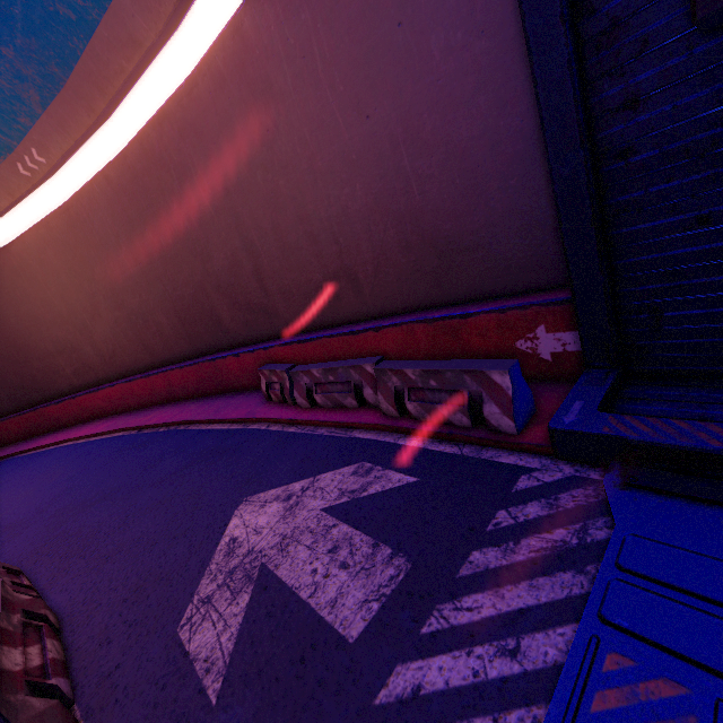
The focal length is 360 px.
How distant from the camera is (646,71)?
3.53 metres

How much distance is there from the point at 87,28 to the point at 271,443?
1007 centimetres

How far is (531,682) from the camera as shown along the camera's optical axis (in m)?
2.44

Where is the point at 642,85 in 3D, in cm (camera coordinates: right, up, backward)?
(278, 274, -359)

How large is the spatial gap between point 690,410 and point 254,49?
358 inches

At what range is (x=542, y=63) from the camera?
3.86 meters

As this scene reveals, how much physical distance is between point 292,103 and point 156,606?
8416 millimetres

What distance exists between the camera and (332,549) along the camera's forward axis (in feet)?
13.7

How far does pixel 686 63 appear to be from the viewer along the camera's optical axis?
131 inches

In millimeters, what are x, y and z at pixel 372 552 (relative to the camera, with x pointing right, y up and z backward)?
(116, -2078, -3924)

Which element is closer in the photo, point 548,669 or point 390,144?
point 548,669

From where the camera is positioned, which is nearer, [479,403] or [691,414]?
[691,414]

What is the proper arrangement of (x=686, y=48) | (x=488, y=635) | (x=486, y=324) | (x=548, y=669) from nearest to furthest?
(x=548, y=669)
(x=488, y=635)
(x=686, y=48)
(x=486, y=324)

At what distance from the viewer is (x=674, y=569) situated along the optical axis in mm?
2684

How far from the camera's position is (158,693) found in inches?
130

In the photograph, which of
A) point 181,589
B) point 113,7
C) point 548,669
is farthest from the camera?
point 113,7

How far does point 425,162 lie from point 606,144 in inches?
107

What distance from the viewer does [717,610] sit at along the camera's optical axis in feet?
7.80

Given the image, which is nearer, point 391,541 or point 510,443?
point 391,541

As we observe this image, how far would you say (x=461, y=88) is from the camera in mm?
5145

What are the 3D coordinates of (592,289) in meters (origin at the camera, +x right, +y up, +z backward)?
(2.88, 0.89, -4.51)

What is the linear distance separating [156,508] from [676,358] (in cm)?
833

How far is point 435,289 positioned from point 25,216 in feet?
52.6
